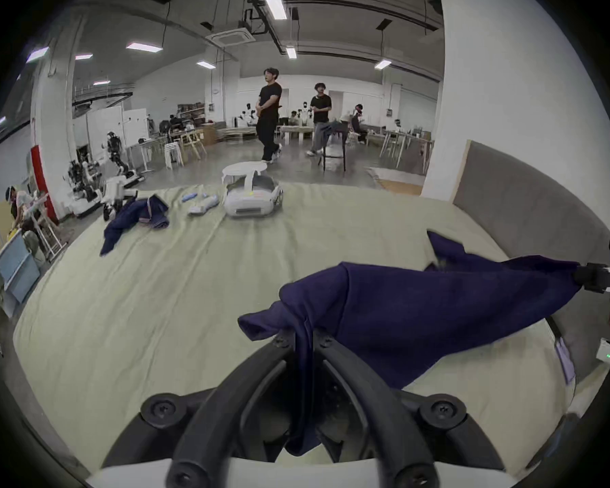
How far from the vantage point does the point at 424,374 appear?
0.229 metres

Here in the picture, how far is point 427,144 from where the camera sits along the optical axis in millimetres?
3305

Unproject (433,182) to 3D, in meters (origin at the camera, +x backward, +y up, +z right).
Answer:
(-1.149, 0.448, 0.921)

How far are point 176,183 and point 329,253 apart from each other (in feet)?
9.683

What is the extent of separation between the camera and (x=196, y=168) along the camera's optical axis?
10.186 ft

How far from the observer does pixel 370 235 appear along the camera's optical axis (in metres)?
0.543

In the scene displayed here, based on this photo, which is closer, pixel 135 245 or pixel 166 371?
pixel 166 371

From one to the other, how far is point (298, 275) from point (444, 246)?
44.8 centimetres

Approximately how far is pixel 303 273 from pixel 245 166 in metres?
1.109

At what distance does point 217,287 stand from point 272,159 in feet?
11.238

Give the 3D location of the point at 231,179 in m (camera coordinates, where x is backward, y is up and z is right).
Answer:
(-1.112, 0.407, -0.453)

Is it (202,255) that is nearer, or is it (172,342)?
(172,342)

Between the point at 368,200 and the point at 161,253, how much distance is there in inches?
29.75

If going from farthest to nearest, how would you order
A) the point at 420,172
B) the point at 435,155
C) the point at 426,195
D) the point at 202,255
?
the point at 420,172 > the point at 426,195 > the point at 435,155 > the point at 202,255

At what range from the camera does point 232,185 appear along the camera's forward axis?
62.2 cm

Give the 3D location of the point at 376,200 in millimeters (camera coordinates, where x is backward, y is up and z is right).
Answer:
(-775, 187, 305)

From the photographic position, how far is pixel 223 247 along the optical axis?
1.538ft

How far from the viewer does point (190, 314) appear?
0.307m

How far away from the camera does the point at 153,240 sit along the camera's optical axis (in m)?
0.485

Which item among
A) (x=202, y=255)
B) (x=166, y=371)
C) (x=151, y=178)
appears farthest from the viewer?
(x=151, y=178)

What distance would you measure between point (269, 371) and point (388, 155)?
5.586 meters

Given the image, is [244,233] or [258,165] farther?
[258,165]

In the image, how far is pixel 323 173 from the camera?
2.802m
